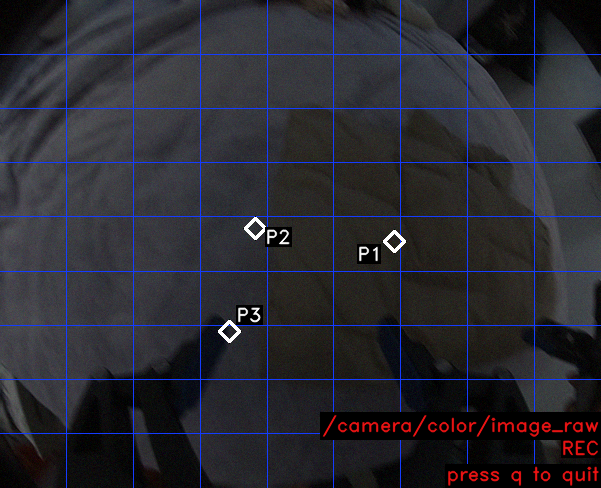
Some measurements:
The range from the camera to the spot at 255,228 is 21.8cm.
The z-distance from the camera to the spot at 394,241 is 16.7cm.
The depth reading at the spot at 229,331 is 18.9cm.
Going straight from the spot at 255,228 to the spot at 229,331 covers 9.8cm.
